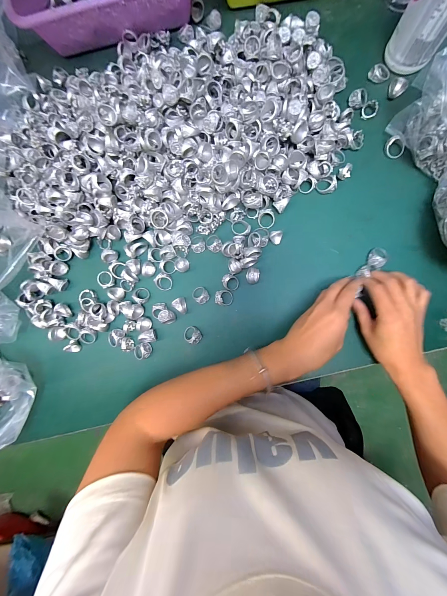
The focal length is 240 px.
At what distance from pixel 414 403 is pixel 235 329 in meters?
0.249

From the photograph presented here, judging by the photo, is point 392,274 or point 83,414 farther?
point 83,414

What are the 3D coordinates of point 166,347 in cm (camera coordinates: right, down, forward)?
(-9.2, 8.0, 38.5)

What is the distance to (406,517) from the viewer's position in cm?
17.3

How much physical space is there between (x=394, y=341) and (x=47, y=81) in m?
0.693

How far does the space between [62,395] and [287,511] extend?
0.384 meters

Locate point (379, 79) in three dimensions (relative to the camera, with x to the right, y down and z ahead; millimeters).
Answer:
(241, -338, 366)

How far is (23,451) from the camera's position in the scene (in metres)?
1.196

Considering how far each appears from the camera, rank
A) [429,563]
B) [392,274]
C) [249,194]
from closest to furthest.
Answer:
[429,563], [392,274], [249,194]

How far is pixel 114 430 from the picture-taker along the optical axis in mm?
268

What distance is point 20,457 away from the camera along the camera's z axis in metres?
1.182

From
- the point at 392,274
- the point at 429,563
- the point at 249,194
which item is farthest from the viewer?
the point at 249,194

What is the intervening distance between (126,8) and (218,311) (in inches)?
20.02

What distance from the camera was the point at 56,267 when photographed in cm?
40.0

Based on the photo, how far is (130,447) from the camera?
0.254m

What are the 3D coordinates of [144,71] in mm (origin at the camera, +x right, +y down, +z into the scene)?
(-115, -333, 347)

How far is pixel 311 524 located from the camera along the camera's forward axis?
0.552 ft

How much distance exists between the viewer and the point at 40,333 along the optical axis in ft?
1.284

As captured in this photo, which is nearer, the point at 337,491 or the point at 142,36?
the point at 337,491

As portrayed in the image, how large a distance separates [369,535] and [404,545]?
0.86 inches

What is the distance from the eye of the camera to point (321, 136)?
1.151 ft

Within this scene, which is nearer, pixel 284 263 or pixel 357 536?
pixel 357 536

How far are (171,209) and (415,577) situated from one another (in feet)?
1.388
